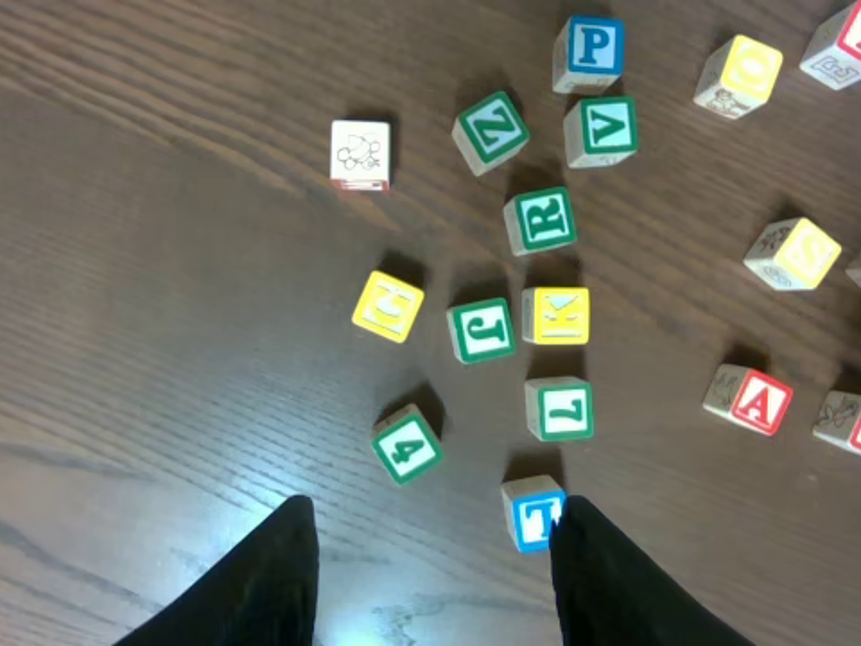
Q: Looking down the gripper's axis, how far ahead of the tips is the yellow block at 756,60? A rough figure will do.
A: 0.28 m
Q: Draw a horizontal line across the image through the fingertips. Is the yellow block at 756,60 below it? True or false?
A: False
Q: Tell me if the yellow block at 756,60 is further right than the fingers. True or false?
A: True
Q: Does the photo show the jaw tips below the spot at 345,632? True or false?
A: False
